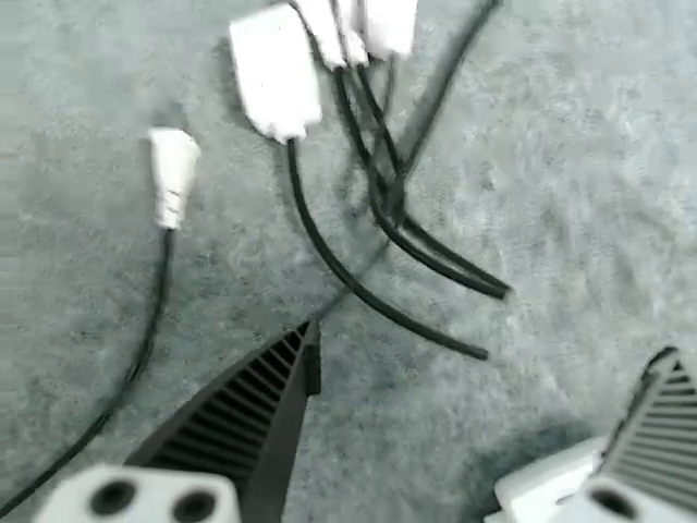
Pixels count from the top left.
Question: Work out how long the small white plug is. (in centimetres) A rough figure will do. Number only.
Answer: 4

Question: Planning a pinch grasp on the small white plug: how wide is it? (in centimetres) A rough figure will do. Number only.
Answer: 2

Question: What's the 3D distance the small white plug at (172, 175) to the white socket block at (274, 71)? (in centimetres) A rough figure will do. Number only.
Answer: 6

